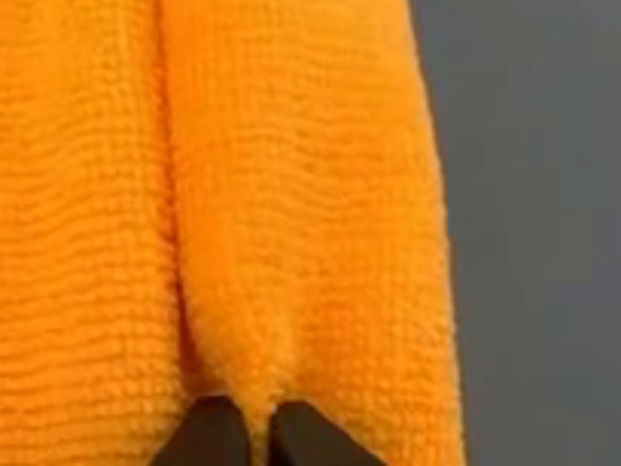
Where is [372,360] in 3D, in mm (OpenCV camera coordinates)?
(6, 14, 106)

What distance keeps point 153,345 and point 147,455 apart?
12 mm

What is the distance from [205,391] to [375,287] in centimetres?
2.2

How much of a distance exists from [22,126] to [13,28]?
14 millimetres

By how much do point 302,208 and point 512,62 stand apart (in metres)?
0.075

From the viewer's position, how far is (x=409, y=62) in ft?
0.409

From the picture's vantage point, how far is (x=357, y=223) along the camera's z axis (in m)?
0.112

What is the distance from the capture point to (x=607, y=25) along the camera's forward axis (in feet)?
0.616

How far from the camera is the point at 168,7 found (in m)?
0.121

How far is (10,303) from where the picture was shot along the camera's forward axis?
4.28 inches

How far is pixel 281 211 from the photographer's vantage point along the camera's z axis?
0.358 feet

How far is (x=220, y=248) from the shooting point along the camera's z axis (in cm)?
10.7

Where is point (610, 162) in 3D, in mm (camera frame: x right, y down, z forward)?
(49, -11, 174)

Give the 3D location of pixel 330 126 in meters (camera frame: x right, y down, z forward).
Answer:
(0.002, -0.012, 0.115)

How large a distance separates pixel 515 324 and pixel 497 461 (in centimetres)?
2.2

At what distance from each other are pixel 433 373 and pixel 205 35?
47 mm

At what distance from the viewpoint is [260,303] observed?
0.105m

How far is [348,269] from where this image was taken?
0.360 feet
